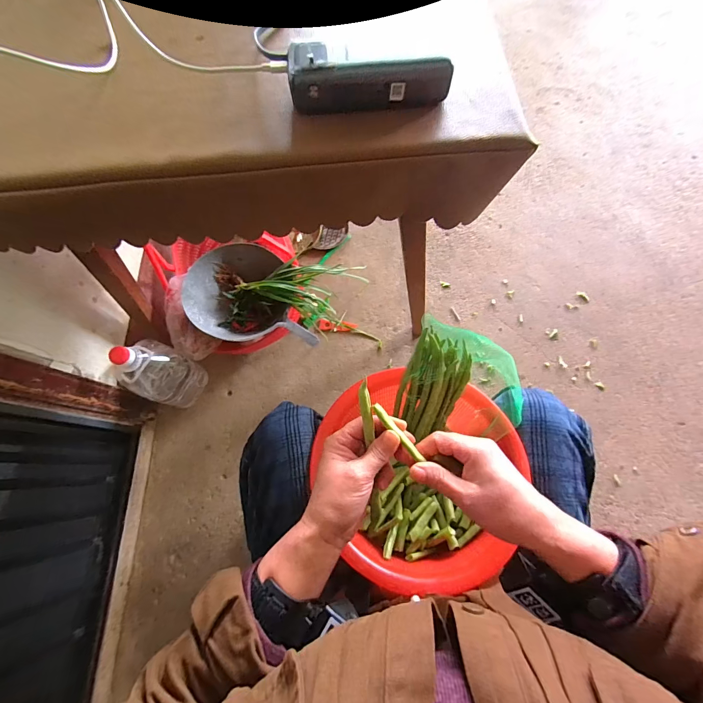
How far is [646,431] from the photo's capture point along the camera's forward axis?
802 mm

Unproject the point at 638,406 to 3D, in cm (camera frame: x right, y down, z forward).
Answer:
(68.8, 13.3, 82.4)

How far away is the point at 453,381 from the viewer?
0.439 meters

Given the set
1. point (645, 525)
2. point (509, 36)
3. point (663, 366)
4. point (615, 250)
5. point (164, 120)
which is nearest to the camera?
point (164, 120)

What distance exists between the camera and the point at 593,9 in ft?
4.203

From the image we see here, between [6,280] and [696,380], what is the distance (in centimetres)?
141.4

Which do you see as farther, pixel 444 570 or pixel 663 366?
pixel 663 366

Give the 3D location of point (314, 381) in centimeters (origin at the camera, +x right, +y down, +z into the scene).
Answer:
(-9.8, 7.9, 89.4)

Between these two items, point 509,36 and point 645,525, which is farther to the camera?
point 509,36

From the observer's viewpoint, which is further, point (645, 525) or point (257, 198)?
point (645, 525)

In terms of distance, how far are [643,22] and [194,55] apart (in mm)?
1685

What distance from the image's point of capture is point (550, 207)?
1.011 metres

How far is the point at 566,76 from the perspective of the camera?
1156mm

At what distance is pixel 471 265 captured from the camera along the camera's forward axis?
3.164 ft

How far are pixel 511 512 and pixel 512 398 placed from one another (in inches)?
8.11

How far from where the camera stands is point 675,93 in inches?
43.84

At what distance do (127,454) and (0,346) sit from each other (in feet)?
1.168

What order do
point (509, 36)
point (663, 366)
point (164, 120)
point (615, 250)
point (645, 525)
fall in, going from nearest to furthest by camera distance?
point (164, 120) < point (645, 525) < point (663, 366) < point (615, 250) < point (509, 36)

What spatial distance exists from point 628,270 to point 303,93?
39.11 inches

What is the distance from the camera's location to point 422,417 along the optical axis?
45.4cm

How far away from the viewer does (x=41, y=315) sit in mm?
587

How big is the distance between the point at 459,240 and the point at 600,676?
3.140ft

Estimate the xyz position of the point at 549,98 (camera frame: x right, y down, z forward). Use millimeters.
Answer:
(659, -840, 1139)
